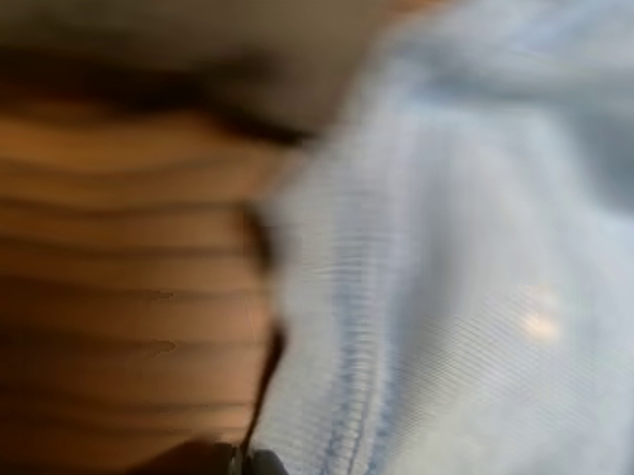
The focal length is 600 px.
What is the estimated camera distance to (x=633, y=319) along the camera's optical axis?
12.4 cm

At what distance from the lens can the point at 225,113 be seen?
0.11 meters

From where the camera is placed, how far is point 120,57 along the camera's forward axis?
0.10 m

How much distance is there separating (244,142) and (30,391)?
0.185 ft

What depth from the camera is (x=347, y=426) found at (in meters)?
0.10

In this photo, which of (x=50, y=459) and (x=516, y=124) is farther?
(x=516, y=124)

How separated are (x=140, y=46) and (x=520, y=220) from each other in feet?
0.25

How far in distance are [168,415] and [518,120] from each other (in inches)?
3.46

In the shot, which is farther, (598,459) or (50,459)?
(598,459)

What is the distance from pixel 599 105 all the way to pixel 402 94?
42mm

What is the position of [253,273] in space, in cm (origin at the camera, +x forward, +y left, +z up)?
(10.5, 1.1, -0.6)

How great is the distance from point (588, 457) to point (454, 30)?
0.279 ft

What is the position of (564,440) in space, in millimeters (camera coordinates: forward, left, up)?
(114, -45, -37)

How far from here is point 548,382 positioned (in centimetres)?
11.5

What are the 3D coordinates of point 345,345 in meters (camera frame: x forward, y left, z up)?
(0.106, -0.005, -0.019)

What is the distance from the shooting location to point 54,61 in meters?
0.10

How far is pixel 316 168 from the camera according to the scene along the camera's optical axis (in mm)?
111

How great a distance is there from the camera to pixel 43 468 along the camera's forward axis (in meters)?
0.09

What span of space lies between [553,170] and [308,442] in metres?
0.07

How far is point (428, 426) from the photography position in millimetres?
106
